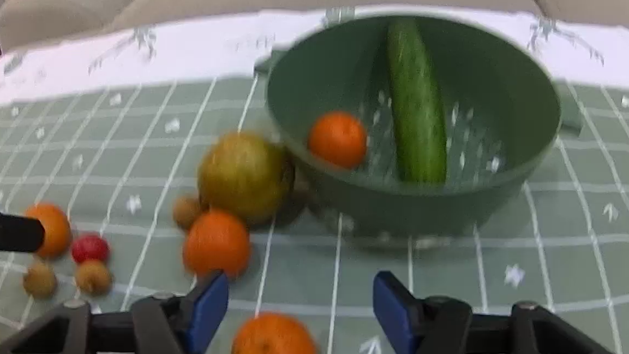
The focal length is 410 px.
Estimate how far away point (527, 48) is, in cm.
41.2
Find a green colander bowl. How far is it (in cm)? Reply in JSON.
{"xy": [498, 191], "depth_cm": 19.9}
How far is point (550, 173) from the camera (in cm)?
28.9
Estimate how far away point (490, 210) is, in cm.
22.6
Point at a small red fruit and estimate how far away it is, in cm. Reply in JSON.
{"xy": [90, 248], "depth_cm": 27.6}
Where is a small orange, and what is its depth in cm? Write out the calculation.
Position in the image: (337, 140)
Opposite edges: (311, 127), (367, 149)
Size in pixels = sqrt((367 - 311)^2 + (149 - 127)^2) = 60 px
Real size: about 4.4 cm
Distance = focal length * real size / size in pixels = 410 * 4.4 / 60 = 30.1 cm
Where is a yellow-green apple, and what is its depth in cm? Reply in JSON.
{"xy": [247, 177], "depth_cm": 25.6}
